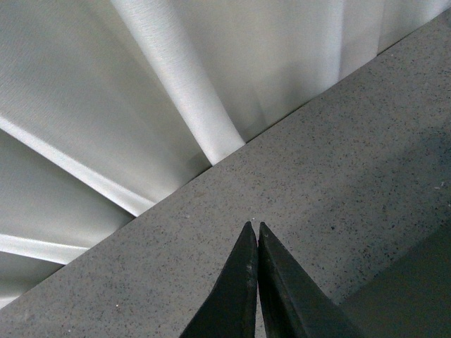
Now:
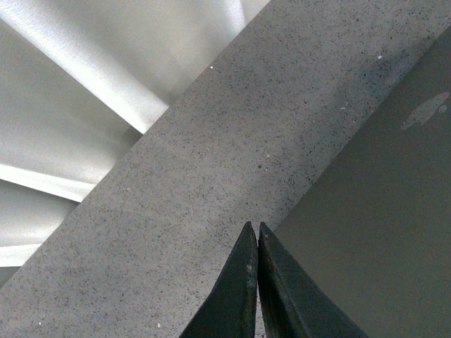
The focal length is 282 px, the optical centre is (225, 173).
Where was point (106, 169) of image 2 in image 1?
[170, 191]
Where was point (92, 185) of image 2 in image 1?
[152, 203]
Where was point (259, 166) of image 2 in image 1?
[332, 227]
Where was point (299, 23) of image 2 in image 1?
[395, 90]
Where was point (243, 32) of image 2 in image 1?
[333, 87]
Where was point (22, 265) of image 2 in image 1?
[66, 264]
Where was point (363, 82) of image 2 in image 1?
out of view
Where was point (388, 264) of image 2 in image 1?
out of view
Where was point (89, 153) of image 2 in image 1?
[161, 173]
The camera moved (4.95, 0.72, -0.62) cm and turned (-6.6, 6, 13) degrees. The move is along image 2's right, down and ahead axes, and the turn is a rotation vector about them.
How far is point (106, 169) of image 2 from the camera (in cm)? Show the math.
In image 1: (170, 191)
Lens distortion: small
Corrected for the turn = (170, 191) rotated by (6.6, -6, -13) degrees = (141, 174)
Shift in x = 141 - 106 = 35 px
Pixels from centre = 141 - 225 = -84 px
Depth = (focal length * move right - pixels from centre * move ahead) / shift = (282 * 4.95 - (-84) * (-0.62)) / 35 = (1395.9 - 52.08) / 35 = 1343.82 / 35 = 38.4 cm
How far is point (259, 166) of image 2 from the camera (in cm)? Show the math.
In image 1: (332, 227)
Lens distortion: small
Corrected for the turn = (332, 227) rotated by (6.6, -6, -13) degrees = (304, 172)
Shift in x = 304 - 259 = 45 px
Pixels from centre = 304 - 225 = 79 px
Depth = (focal length * move right - pixels from centre * move ahead) / shift = (282 * 4.95 - 79 * (-0.62)) / 45 = (1395.9 - (-48.98)) / 45 = 1444.88 / 45 = 32.1 cm
